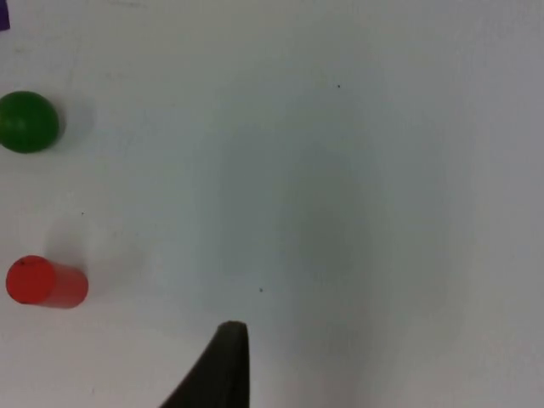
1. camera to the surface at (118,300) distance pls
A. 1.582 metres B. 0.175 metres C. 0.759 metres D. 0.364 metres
D.
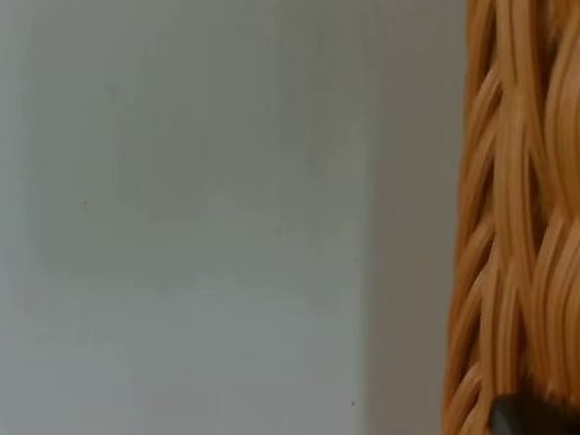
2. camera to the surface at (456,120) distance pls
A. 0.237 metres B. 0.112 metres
A.
